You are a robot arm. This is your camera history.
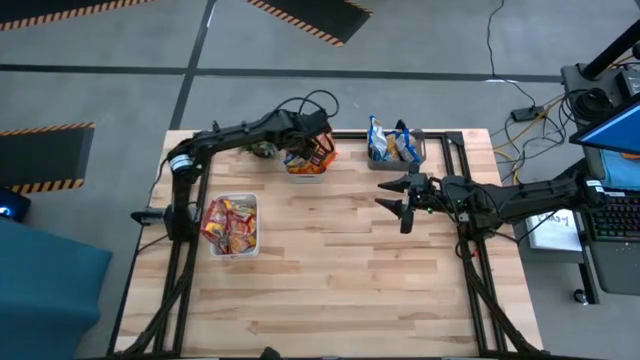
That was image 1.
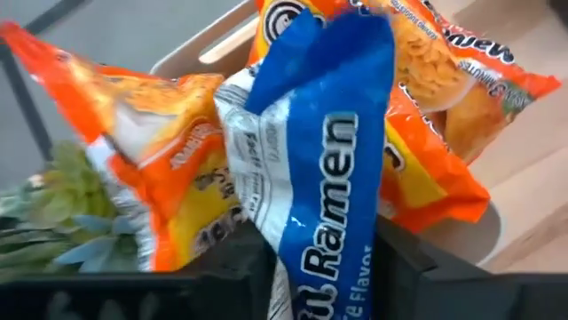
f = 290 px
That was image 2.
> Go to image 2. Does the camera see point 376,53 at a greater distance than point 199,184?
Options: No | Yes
No
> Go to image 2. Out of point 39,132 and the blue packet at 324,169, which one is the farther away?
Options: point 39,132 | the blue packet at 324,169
point 39,132
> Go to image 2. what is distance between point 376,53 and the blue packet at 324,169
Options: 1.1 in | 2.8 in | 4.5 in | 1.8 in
1.1 in
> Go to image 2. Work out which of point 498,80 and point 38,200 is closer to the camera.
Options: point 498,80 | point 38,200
point 498,80
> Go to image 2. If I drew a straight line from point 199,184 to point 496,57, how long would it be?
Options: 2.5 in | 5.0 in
5.0 in
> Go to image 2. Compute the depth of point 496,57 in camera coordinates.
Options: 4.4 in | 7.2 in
4.4 in
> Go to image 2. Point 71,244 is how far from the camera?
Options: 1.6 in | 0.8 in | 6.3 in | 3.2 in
6.3 in
